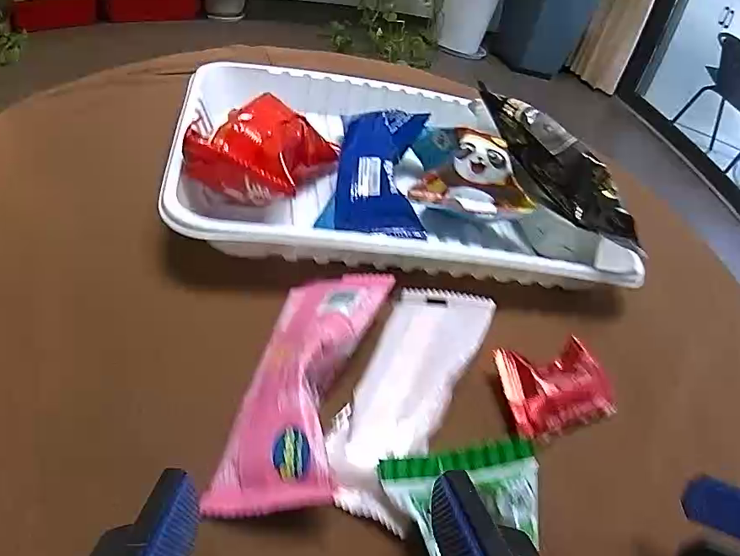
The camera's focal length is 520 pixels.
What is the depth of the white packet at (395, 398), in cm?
22.3
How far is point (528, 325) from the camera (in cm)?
27.7
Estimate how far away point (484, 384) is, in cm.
24.4
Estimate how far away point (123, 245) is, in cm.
25.8
